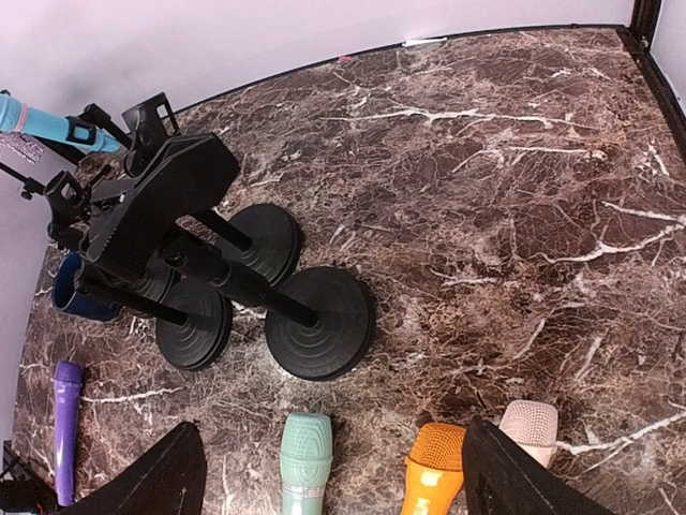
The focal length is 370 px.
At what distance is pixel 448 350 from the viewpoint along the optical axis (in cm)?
29.3

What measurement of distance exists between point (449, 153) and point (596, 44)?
0.277 metres

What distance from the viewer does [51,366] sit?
0.509m

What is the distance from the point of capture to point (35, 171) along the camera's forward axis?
0.672m

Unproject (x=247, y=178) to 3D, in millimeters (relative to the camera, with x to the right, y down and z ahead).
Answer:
(-111, -103, 458)

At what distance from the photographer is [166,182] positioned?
0.143 m

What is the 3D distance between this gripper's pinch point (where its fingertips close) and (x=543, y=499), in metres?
0.058

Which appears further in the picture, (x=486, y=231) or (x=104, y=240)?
(x=486, y=231)

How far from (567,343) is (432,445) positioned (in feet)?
0.456

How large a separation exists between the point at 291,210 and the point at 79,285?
238 millimetres

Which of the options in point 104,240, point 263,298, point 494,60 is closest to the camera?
point 104,240

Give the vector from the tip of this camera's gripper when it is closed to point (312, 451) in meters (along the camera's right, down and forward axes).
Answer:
(-0.017, 0.101, 0.172)

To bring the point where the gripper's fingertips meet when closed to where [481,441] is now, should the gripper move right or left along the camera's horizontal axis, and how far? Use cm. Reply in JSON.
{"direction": "right", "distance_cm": 3.9}

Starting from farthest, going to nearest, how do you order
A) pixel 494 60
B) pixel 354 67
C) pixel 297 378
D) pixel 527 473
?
pixel 354 67 → pixel 494 60 → pixel 297 378 → pixel 527 473

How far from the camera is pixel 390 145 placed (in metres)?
0.392

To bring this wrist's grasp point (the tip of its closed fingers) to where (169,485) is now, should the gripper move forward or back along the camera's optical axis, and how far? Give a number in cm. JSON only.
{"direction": "back", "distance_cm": 2.2}

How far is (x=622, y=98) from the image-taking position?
300 millimetres

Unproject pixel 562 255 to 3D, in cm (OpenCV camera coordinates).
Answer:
(20.1, -0.2, 28.0)

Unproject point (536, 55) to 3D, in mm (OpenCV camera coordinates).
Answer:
(254, -253, 363)

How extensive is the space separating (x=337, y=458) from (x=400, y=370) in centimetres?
9.8

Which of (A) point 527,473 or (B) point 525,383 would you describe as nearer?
(A) point 527,473

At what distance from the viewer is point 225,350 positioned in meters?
0.378

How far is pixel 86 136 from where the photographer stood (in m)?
0.408

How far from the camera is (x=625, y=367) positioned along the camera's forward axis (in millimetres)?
225

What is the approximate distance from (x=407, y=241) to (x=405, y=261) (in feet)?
0.063

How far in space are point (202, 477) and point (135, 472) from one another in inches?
1.37

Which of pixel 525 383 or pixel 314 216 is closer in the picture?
pixel 525 383
